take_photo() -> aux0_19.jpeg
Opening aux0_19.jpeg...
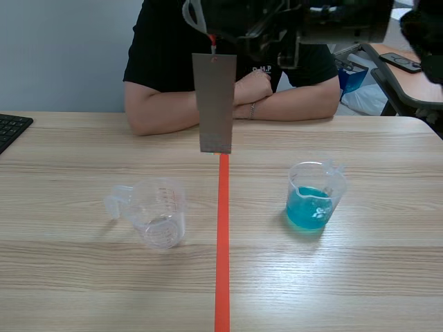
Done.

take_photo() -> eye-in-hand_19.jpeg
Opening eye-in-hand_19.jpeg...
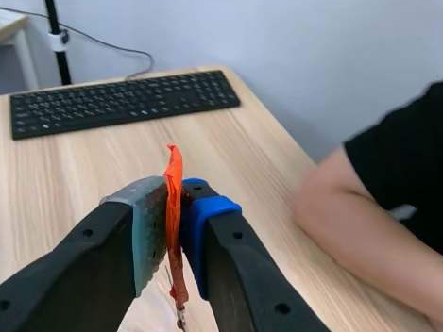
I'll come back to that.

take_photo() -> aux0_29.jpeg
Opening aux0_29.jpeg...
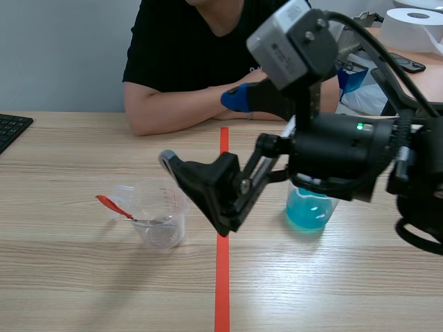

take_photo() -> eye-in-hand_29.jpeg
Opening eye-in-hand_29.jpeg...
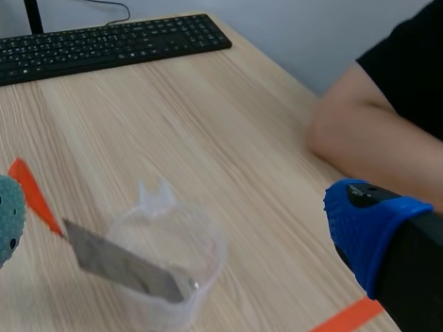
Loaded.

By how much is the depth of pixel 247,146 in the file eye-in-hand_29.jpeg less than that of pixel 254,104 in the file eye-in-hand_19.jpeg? 9.3 in
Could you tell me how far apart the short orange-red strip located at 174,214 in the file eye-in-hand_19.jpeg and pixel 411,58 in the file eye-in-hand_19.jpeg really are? 29.3 in
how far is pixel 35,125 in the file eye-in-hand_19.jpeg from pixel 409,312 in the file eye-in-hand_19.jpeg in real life 24.7 in
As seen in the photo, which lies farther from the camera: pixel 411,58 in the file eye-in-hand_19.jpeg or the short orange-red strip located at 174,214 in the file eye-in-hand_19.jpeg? pixel 411,58 in the file eye-in-hand_19.jpeg
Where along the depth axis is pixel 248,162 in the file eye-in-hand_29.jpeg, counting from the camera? 19.4 in
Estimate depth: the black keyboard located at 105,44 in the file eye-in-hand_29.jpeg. 25.1 in
